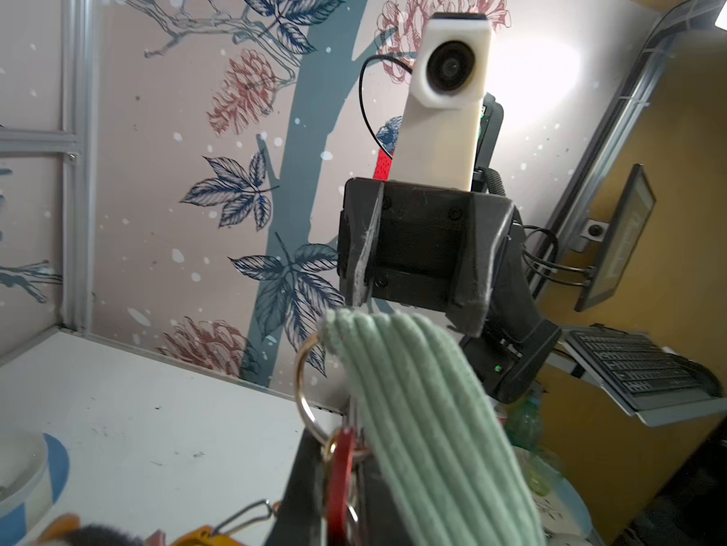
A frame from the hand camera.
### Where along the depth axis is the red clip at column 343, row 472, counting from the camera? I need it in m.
0.073 m.

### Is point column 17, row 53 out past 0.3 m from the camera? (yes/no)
Yes.

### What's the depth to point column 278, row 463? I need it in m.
0.604 m.

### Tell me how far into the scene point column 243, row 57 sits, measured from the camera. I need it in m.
0.569 m.

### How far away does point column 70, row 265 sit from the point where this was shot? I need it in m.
0.682 m.

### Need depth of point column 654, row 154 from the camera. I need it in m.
0.681 m.

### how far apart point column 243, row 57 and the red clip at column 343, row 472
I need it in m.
0.698 m.

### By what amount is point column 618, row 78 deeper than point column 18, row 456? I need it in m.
0.186 m.

